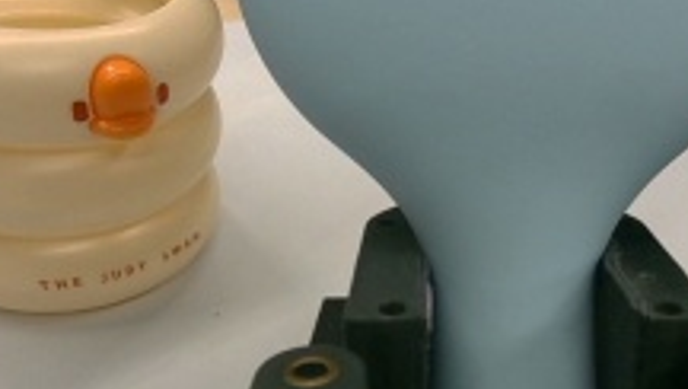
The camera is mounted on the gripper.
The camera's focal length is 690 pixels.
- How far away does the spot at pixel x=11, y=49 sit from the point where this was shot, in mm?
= 190
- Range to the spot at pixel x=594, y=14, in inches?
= 2.9
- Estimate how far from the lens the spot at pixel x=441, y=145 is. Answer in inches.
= 3.2
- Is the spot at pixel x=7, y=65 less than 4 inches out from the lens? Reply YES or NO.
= NO.
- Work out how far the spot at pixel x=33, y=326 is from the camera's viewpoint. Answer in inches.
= 9.6
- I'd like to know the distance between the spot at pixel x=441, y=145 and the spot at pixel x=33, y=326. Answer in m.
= 0.203
